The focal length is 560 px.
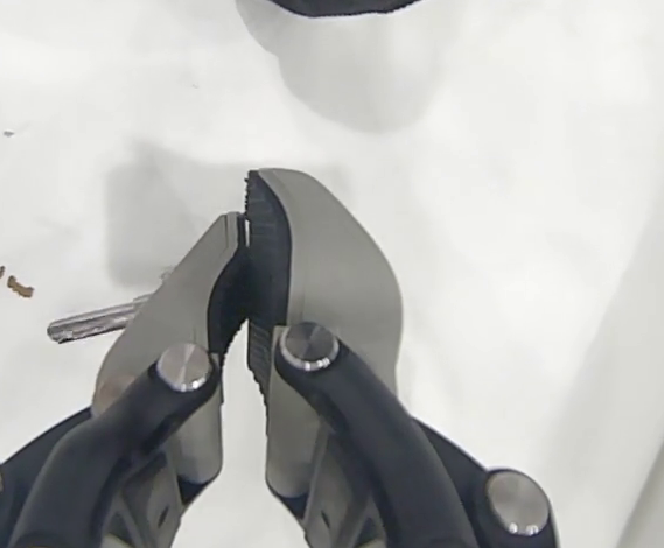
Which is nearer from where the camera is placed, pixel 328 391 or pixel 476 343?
pixel 328 391

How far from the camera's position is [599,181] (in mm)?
170

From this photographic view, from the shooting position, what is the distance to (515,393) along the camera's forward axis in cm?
17.3

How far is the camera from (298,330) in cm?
8.8

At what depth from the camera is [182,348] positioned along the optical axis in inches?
3.37

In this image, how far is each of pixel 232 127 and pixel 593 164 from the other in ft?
0.349

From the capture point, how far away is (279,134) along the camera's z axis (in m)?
0.155

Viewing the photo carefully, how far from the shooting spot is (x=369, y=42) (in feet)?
0.511

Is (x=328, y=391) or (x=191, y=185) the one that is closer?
(x=328, y=391)

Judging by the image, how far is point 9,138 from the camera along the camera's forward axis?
0.475 ft

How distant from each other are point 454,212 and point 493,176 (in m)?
0.016

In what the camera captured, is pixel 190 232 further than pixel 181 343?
Yes

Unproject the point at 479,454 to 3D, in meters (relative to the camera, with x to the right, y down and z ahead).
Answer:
(0.041, 0.053, 0.174)

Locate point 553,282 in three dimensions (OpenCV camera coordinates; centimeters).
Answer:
(6.3, 0.3, 17.1)

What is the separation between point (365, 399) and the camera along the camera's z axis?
0.270ft

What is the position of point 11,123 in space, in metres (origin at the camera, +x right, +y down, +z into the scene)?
(-0.092, -0.042, 0.144)

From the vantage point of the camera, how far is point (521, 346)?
0.172 meters

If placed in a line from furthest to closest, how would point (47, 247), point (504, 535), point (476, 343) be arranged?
1. point (476, 343)
2. point (47, 247)
3. point (504, 535)

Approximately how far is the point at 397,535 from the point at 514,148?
12.6 cm

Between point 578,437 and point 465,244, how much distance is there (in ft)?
0.221

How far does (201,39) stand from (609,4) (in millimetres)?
121

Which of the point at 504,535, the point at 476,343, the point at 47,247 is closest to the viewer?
the point at 504,535

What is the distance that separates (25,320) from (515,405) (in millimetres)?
144
